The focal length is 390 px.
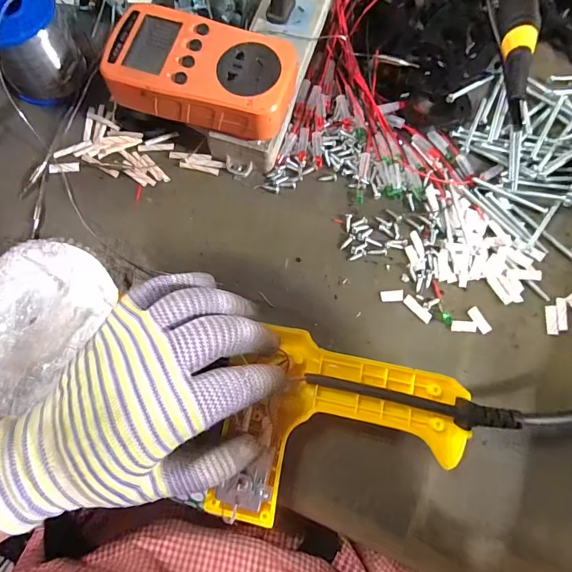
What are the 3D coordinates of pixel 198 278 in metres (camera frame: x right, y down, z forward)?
(-0.053, -0.005, 0.227)

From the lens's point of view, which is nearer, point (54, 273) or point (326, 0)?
point (54, 273)

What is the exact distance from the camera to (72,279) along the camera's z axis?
0.831 feet

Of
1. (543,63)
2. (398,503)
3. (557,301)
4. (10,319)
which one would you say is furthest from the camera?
(543,63)

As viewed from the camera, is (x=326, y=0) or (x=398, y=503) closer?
(x=398, y=503)

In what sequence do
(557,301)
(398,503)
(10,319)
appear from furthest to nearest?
(557,301) → (398,503) → (10,319)

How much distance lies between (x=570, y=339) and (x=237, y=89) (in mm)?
293

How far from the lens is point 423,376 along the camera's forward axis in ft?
0.85

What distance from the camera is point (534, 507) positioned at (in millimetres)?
278

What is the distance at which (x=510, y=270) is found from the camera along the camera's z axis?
1.027ft

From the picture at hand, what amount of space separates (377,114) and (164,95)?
16.3cm

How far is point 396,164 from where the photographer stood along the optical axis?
12.48 inches

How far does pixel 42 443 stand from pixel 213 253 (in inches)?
6.67

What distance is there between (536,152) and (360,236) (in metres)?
0.15

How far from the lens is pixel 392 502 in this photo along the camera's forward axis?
26.9 cm

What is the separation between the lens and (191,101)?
262mm

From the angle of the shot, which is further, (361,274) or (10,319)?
(361,274)

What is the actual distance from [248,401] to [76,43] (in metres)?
0.31

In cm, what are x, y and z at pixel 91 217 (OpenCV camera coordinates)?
(-15.4, -5.4, 29.5)

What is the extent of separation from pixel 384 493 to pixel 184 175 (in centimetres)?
27.3

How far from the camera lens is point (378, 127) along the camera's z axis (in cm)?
31.7

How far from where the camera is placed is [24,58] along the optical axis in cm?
27.6

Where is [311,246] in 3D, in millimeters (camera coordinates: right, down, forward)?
(17, -30, 307)
